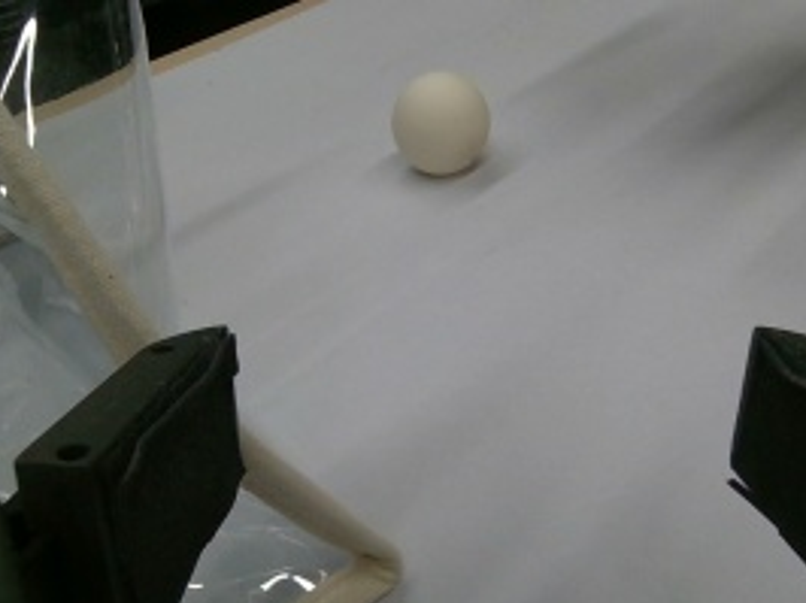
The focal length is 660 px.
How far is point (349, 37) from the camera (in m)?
0.418
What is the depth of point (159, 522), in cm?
7.6
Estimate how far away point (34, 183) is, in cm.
9.4
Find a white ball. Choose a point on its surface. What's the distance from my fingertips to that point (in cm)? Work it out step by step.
Where the fingertips would meet: pixel (501, 375), depth ≈ 11.2 cm
White ball: pixel (440, 110), depth ≈ 25.5 cm
Forward = object depth - fingertip depth = 25.5 - 11.2 = 14.3 cm
Right of the fingertips ≈ -1.1 cm
Down from the fingertips ≈ -10.0 cm
Distance = √(forward² + right² + down²) = √(14.3² + (-1.1)² + (-10.0)²) = 17.5 cm
